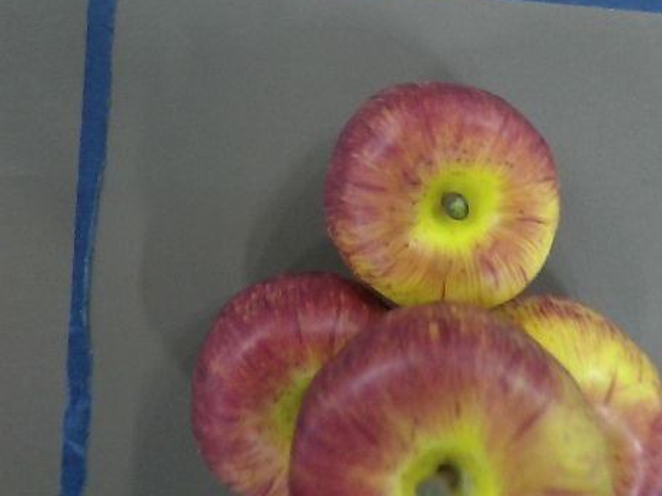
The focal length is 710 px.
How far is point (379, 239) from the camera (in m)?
0.187
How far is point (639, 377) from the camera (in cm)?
19.1
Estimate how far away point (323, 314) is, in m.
0.193
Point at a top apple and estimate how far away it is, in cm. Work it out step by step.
Location: (443, 197)
Opposite edges: (325, 191), (559, 195)
Size in the image = sqrt((559 - 325)^2 + (195 - 191)^2) = 234 px
Actual size ≈ 6.4 cm
Distance from the camera = focal length * actual size / size in the image = 710 * 6.4 / 234 = 19.4 cm
